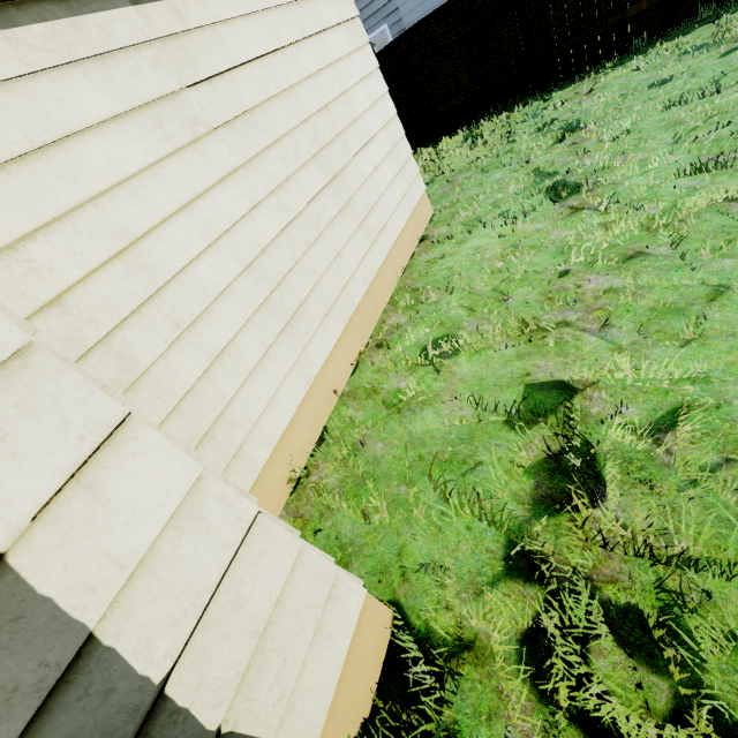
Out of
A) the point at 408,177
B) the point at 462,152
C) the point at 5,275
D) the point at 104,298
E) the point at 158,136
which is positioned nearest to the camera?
the point at 5,275

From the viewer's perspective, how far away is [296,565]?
132 centimetres

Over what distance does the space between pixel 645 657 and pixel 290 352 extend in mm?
2498

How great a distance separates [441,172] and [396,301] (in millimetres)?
3900

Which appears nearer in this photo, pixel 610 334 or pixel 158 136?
pixel 158 136

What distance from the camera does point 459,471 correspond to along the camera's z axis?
2223 millimetres

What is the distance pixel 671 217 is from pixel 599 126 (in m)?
2.77

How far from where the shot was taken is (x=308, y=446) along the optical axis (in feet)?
9.70

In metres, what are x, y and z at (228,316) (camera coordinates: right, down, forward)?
(-0.92, -0.35, 2.43)

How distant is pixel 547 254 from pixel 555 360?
138cm

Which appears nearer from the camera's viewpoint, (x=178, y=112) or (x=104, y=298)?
(x=104, y=298)

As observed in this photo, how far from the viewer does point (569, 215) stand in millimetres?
3652

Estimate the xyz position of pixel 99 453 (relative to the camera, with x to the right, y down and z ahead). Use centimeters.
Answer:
(-63, 20, 86)

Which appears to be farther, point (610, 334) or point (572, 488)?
point (610, 334)

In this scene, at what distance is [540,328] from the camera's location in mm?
2746

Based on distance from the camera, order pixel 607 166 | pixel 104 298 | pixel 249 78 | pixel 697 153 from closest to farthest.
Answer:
pixel 104 298
pixel 249 78
pixel 697 153
pixel 607 166

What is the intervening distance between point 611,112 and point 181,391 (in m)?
6.27

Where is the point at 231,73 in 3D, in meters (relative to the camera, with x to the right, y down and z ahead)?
(-0.98, -2.09, 2.61)

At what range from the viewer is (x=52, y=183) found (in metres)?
1.71

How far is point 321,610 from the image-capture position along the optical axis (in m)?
1.38

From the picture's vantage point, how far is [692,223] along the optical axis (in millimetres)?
2770

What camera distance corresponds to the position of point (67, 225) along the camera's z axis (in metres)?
1.75

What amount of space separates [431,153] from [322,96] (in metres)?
5.09
